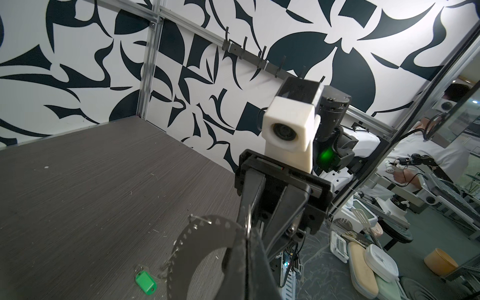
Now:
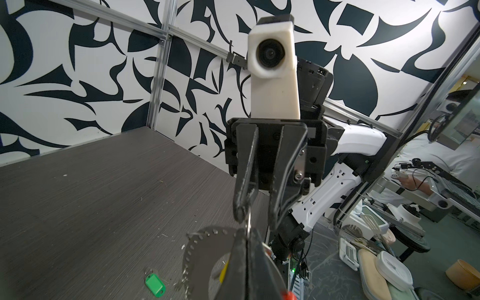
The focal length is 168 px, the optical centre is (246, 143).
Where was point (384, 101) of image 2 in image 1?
[381, 97]
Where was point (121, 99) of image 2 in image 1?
[108, 86]
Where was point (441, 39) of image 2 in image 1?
[442, 36]
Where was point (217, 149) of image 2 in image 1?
[210, 142]
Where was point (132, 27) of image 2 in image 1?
[119, 6]
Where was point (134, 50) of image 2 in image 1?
[121, 32]
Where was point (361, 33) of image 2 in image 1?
[363, 26]
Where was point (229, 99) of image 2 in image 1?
[224, 90]
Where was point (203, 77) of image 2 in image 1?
[197, 65]
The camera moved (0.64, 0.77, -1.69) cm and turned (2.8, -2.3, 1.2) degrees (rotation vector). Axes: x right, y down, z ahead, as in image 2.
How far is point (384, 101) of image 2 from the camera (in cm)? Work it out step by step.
Same point in image 1: (381, 97)
Lens distortion: small
With the camera's turn undone = (381, 97) rotated by (-2.8, 2.3, -1.2) degrees = (390, 101)
Parallax in x = 390 - 384 = 6 px, too small to triangulate
Depth by eye ≈ 60.1 cm
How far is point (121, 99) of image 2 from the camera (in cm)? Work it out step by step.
Same point in image 1: (108, 86)
Lens distortion: small
With the camera's turn undone = (108, 86) rotated by (-2.8, 2.3, -1.2) degrees = (120, 99)
Parallax in x = 120 - 121 = -1 px, too small to triangulate
Depth by eye ≈ 70.2 cm
